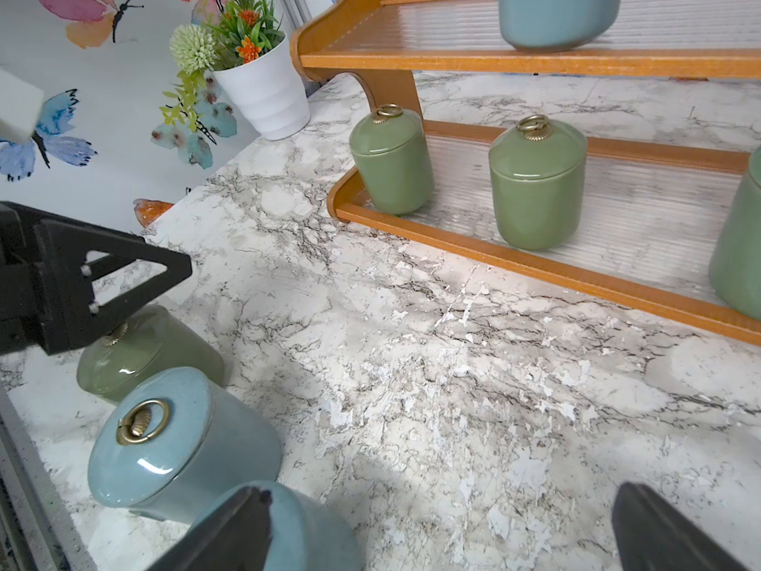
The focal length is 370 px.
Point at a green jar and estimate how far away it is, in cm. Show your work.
Pixel: (537, 156)
Edges: (491, 178), (583, 186)
Span in pixels = √((583 - 491)² + (186 - 178)²) = 92 px
Actual span ≈ 7.0 cm
Depth = focal length · actual span / span in pixels = 370 · 7.0 / 92 = 28.2 cm
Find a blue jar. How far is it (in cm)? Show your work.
Pixel: (559, 8)
Edges: (498, 11), (618, 11)
Span in pixels = 618 - 498 = 120 px
Actual span ≈ 7.0 cm
Depth = focal length · actual span / span in pixels = 370 · 7.0 / 120 = 21.6 cm
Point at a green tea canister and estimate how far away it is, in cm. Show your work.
Pixel: (388, 138)
Edges: (357, 167), (428, 152)
Span in pixels = √((428 - 357)² + (167 - 152)²) = 73 px
Actual span ≈ 7.1 cm
Depth = focal length · actual span / span in pixels = 370 · 7.1 / 73 = 36.0 cm
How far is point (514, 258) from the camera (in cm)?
31.8
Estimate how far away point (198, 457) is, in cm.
21.7
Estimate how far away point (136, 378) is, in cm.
26.6
